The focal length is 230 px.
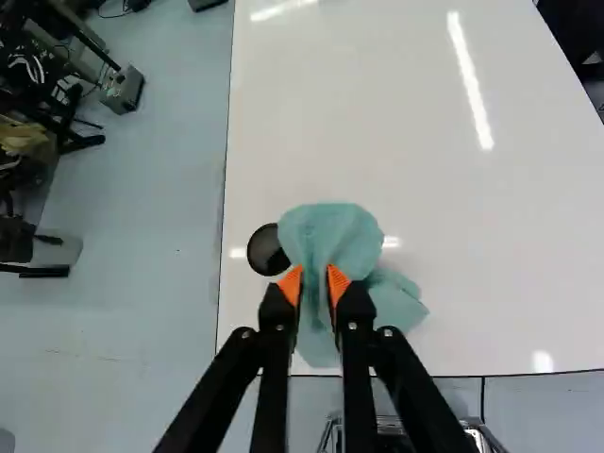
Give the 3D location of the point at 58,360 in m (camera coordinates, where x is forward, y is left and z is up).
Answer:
(1.364, 1.600, -0.791)

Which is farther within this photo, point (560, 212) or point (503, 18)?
point (503, 18)

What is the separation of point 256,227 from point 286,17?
1.645 feet

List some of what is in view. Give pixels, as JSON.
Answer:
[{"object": "towel", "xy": [331, 234]}]

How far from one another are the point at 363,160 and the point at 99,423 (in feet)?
6.187

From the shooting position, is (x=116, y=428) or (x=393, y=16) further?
(x=116, y=428)

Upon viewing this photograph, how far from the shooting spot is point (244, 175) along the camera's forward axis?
41.1 cm

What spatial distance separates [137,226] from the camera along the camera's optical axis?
147.4 centimetres

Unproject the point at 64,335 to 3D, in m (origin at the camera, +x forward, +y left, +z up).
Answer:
(1.400, 1.591, -0.646)

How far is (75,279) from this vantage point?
1.501m

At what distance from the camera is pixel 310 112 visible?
1.366ft

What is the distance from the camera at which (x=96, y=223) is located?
5.213 feet

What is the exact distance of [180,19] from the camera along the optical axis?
2.010 m

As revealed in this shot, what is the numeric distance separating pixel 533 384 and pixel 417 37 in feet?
3.925

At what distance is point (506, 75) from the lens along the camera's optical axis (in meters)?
0.350

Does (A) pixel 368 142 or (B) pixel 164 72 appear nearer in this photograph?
(A) pixel 368 142

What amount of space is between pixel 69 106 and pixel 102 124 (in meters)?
0.578

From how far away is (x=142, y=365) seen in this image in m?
1.201
